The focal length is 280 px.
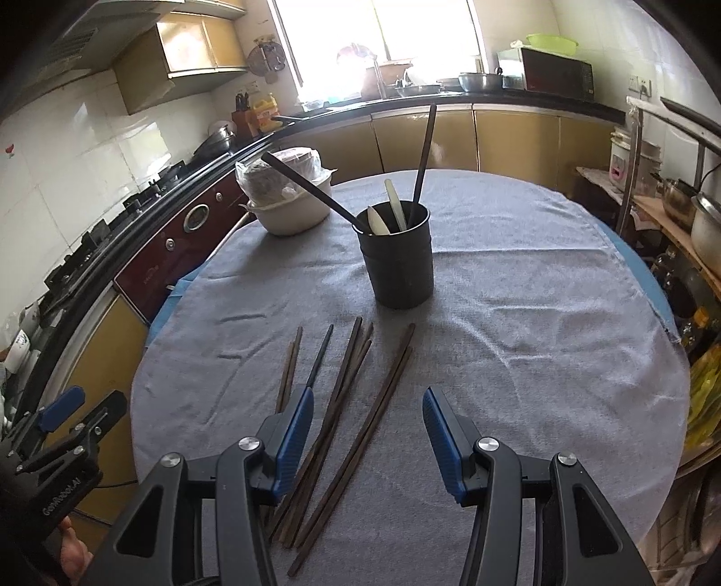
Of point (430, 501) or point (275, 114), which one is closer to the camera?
point (430, 501)

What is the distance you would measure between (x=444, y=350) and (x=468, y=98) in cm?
110.9

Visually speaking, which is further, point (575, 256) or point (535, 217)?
point (535, 217)

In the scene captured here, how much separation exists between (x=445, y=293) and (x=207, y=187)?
2.288 ft

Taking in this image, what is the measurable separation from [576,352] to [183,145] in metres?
1.74

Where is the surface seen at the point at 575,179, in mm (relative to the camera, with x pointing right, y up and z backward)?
(982, 651, -896)

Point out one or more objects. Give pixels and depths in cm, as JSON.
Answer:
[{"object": "black utensil holder", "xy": [399, 259], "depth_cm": 26.6}]

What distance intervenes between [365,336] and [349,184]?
509 mm

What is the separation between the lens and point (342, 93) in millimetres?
1265

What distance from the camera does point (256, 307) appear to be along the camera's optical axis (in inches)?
15.15

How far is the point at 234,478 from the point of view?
0.06 m

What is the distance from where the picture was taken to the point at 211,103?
1.16 metres

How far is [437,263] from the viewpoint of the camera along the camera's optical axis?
1.179ft

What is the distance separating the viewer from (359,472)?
204 mm

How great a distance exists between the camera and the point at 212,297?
0.44 m

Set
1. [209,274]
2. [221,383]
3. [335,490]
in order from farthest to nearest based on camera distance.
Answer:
[209,274] → [221,383] → [335,490]

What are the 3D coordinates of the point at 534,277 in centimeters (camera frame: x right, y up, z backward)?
(21.4, 5.1, -30.2)

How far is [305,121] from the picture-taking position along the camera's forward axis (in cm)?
94.0
